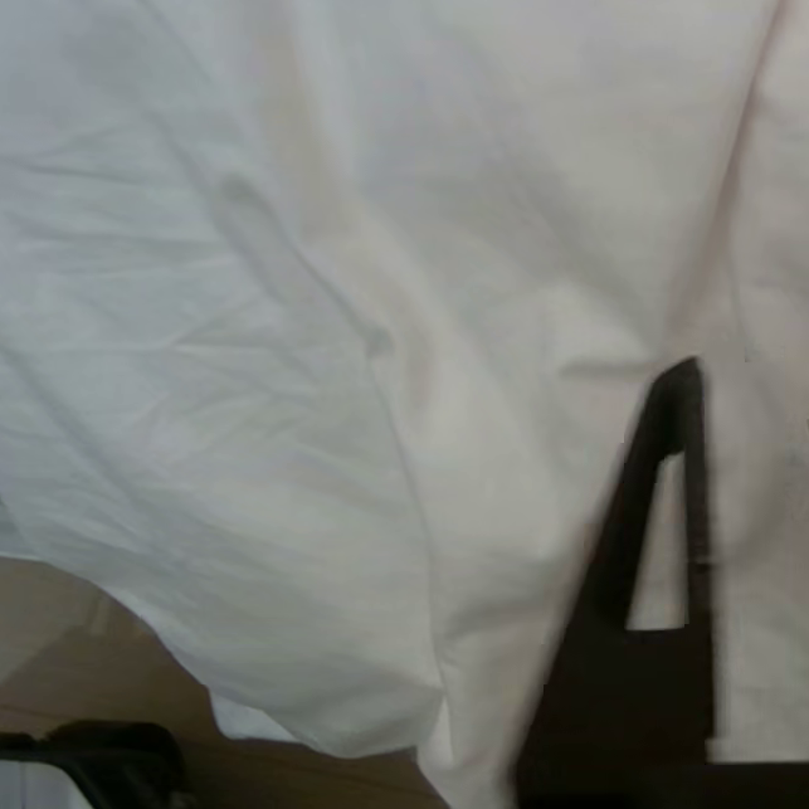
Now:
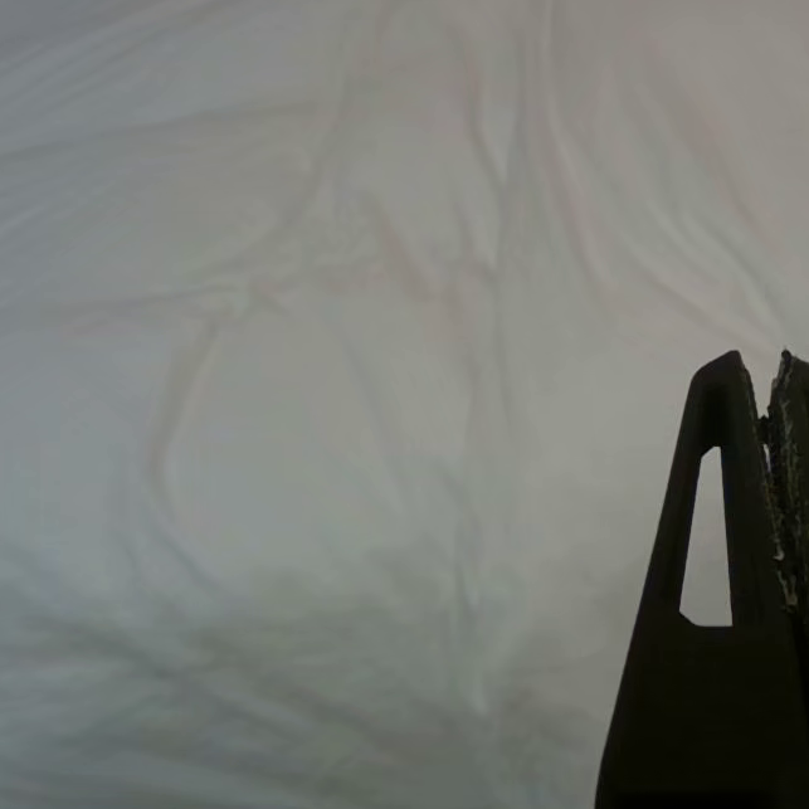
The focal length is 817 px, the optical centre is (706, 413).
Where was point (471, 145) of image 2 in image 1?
out of view
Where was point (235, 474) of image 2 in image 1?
out of view
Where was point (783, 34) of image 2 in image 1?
out of view
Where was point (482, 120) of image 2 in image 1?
out of view
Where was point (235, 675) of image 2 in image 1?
out of view
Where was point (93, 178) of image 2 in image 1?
out of view
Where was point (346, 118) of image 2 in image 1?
out of view
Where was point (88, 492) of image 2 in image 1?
out of view
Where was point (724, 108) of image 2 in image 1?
out of view
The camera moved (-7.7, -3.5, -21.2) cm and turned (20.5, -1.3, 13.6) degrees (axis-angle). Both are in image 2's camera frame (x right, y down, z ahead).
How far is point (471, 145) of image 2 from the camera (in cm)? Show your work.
Match in image 1: out of view, so can't triangulate
Depth by eye: about 65.2 cm
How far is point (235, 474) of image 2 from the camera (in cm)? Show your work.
Match in image 1: out of view, so can't triangulate
Depth by eye: about 49.3 cm
